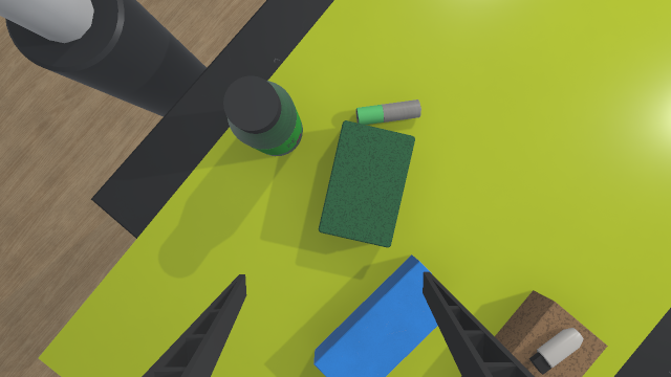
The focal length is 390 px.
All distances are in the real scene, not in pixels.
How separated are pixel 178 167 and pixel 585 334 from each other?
340mm

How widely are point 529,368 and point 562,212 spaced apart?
12.6cm

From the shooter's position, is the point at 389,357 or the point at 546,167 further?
the point at 546,167

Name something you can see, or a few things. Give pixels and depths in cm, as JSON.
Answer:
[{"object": "bottle", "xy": [262, 115], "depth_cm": 21.4}, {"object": "block", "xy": [380, 328], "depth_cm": 29.5}, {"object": "sponge", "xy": [366, 183], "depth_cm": 28.9}, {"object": "box", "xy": [542, 328], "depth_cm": 29.2}, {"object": "battery", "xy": [388, 112], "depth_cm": 30.7}, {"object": "plug", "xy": [557, 350], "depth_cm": 28.0}]

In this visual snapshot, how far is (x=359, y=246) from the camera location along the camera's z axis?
32.2 cm

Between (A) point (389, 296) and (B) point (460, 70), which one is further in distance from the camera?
(B) point (460, 70)

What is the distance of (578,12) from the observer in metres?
0.323

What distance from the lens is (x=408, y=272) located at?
0.295 meters

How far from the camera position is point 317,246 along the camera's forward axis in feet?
1.053

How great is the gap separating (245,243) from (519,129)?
0.244m

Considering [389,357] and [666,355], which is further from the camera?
[666,355]

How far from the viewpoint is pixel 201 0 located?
0.966 meters

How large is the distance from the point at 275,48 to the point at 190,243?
0.568ft

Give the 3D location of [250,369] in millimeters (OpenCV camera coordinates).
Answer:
(-70, 148, 321)

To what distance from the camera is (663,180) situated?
32.6cm

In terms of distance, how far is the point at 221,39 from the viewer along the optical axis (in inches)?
38.11

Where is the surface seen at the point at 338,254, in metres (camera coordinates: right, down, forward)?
(0.002, 0.055, 0.321)

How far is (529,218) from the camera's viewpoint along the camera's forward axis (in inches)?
12.75
